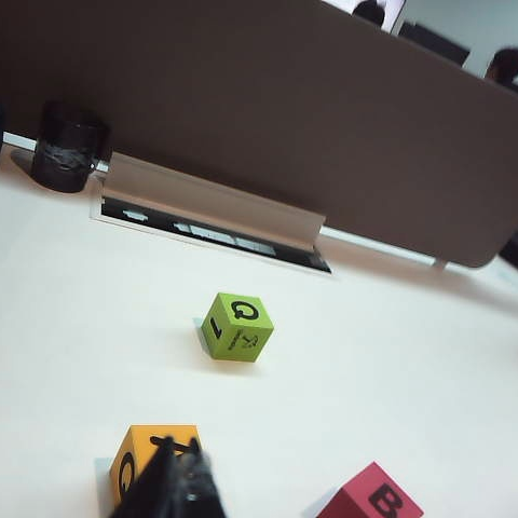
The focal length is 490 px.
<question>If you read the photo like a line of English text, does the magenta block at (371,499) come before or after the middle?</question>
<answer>after</answer>
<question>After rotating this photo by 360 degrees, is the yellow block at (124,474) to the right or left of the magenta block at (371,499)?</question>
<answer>left</answer>
